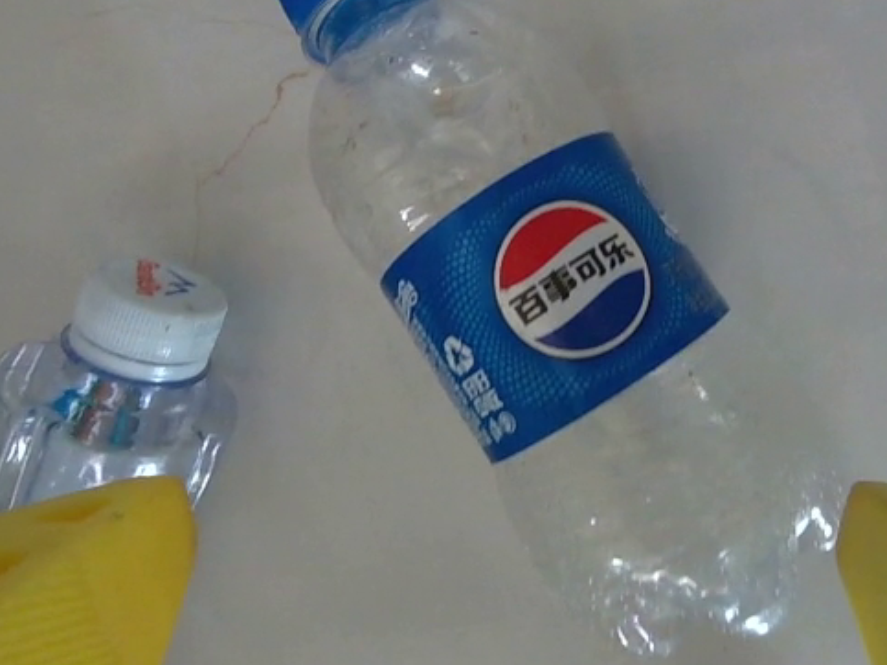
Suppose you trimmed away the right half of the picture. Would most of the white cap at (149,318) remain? yes
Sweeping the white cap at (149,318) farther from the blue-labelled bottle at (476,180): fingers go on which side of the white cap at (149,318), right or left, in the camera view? right
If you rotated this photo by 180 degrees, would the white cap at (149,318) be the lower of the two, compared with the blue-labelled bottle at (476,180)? no
